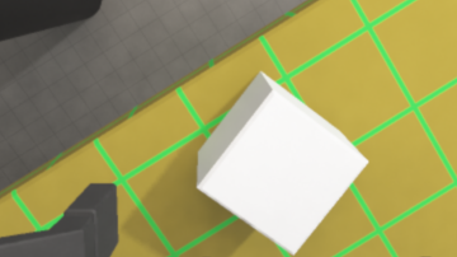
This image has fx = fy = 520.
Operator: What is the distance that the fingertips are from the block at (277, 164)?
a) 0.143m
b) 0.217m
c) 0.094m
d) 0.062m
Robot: d) 0.062m
